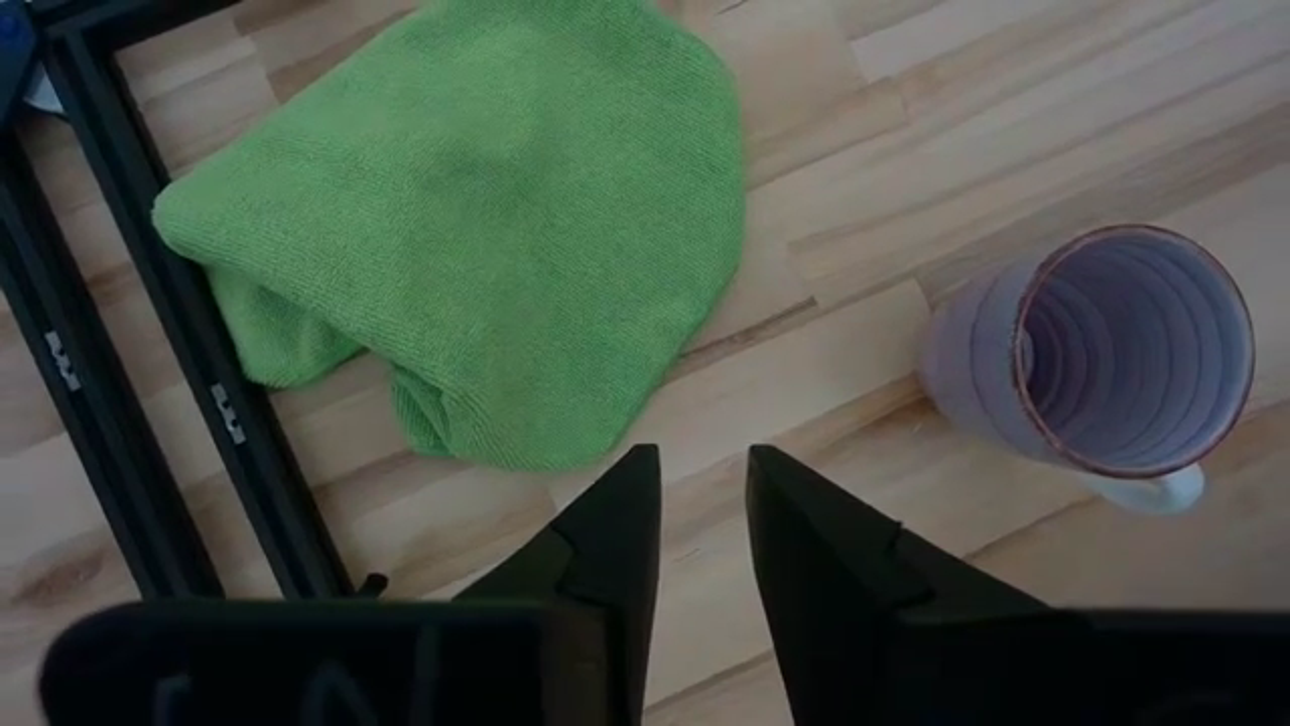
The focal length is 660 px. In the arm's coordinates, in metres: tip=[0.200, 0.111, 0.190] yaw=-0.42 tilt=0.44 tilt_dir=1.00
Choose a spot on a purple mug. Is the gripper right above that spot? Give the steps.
Purple mug: at (1119, 345)
Going straight down, the gripper lands at: (642, 444)
Error right in the image ≈ 0.193 m
Error up in the image ≈ 0.041 m
Image right, in the arm's axes = (cos(yaw), sin(yaw)) = (cos(-0.42), sin(-0.42)) = (0.913, -0.408)
Image up, in the arm's axes = (-sin(yaw), cos(yaw)) = (0.408, 0.913)
Move = error right × image right + error up × image up = 0.193 × (0.913, -0.408) + 0.041 × (0.408, 0.913) = (0.193, -0.041) m
New position = tip + move = (0.200, 0.111) + (0.193, -0.041) = (0.393, 0.070) m
Distance to move = √(0.193² + (-0.041)²) = 0.197 m
Lined up (within 0.02 m)? 0.197 ≥ 0.02, so no
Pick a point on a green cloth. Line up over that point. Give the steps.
Green cloth: at (484, 222)
Going straight down, the gripper lands at: (642, 444)
Error right in the image ≈ -0.071 m
Error up in the image ≈ 0.098 m
Image right, in the arm's axes = (cos(yaw), sin(yaw)) = (cos(-0.42), sin(-0.42)) = (0.913, -0.408)
Image up, in the arm's axes = (-sin(yaw), cos(yaw)) = (0.408, 0.913)
Move = error right × image right + error up × image up = -0.071 × (0.913, -0.408) + 0.098 × (0.408, 0.913) = (-0.025, 0.118) m
New position = tip + move = (0.200, 0.111) + (-0.025, 0.118) = (0.175, 0.229) m
Distance to move = √((-0.025)² + 0.118²) = 0.121 m
Lined up before the move (within 0.02 m)? 0.121 ≥ 0.02, so no
